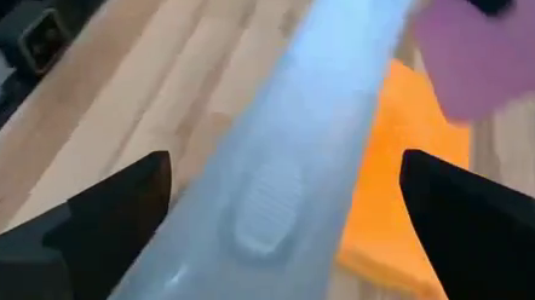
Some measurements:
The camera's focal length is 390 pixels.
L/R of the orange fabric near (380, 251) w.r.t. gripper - right
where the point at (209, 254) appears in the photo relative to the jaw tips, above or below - below
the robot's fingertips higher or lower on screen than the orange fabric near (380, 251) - higher
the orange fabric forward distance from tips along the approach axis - 0.136m
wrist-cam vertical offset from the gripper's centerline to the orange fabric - 0.148m down
